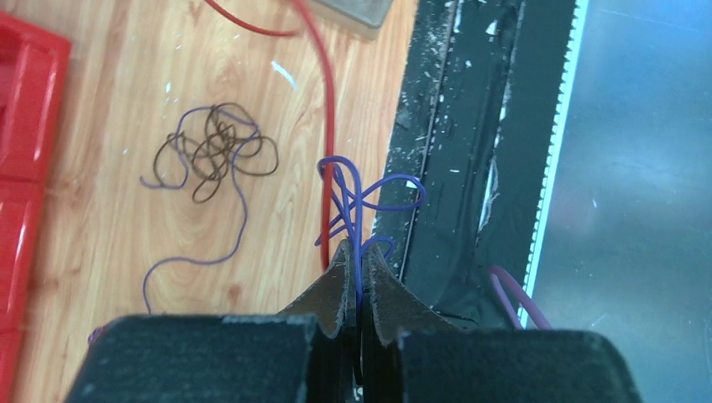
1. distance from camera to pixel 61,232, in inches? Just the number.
12.7
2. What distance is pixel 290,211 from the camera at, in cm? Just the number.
34.2
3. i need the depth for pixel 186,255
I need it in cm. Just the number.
33.4
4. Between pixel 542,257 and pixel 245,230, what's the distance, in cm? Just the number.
29.0
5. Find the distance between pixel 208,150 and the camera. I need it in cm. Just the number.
33.4
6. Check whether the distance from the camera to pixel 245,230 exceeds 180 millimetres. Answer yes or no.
yes
